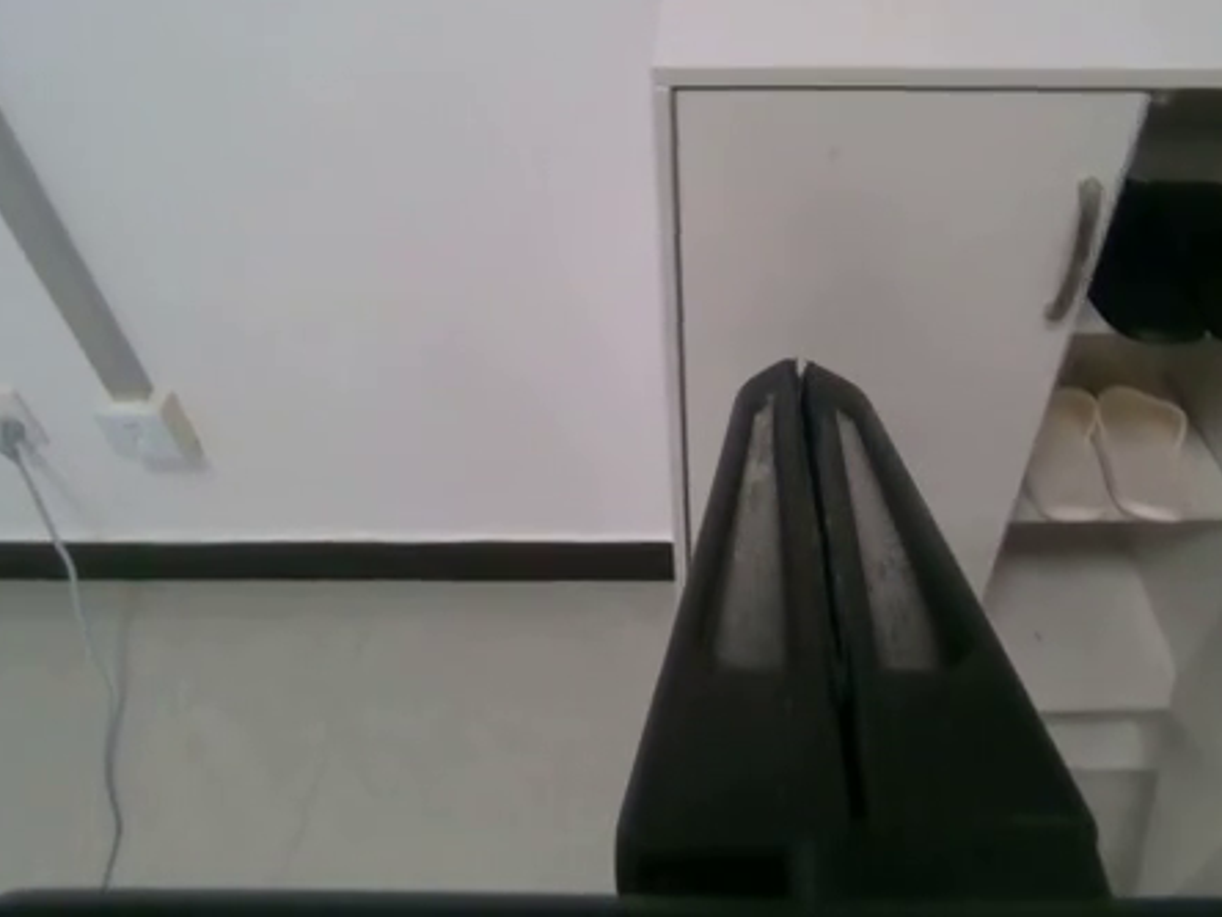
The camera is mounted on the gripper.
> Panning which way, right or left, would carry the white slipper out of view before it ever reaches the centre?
left
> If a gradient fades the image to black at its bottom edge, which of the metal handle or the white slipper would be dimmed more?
the white slipper
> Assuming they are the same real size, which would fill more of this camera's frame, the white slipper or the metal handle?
the metal handle
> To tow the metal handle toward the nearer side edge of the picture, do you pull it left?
no
